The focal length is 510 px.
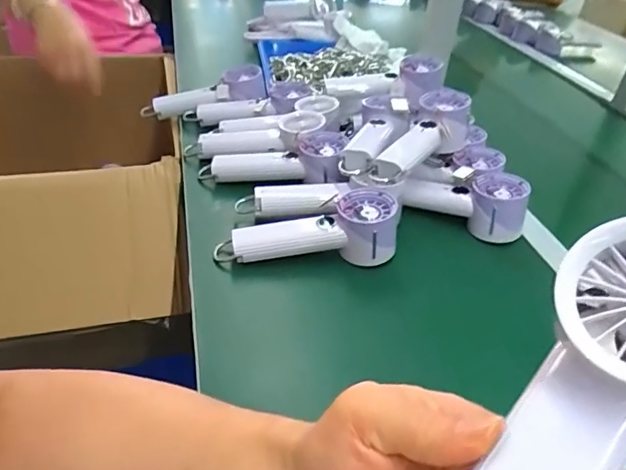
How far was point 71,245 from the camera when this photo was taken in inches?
26.44

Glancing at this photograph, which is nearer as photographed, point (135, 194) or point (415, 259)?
point (415, 259)

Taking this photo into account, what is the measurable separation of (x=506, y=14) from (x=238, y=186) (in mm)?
1097

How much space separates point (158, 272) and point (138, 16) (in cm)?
84.0

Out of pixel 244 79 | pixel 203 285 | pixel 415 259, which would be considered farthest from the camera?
pixel 244 79

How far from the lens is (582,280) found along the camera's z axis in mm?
191

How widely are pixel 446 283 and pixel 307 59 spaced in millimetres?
496

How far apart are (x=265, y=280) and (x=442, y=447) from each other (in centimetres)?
36.9

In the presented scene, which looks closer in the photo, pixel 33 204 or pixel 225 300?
pixel 225 300

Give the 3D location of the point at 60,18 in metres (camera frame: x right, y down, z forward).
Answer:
(-0.433, -0.372, 0.866)

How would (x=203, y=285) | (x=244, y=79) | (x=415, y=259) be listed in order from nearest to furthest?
(x=203, y=285) < (x=415, y=259) < (x=244, y=79)

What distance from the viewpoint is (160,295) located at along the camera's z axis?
0.692 meters

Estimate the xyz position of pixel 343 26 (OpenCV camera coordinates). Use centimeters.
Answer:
(6.5, -43.3, 105.3)

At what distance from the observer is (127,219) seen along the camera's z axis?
696 mm

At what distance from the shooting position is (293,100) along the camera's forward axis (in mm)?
749

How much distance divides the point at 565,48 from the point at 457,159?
2.943 feet

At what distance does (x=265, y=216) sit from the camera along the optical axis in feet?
1.899

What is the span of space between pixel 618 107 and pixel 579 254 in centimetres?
97.6

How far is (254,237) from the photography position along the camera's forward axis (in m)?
0.539

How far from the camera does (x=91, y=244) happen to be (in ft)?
2.226

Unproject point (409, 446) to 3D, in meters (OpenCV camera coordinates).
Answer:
(0.041, 0.089, 0.212)

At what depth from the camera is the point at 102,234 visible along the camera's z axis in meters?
0.682
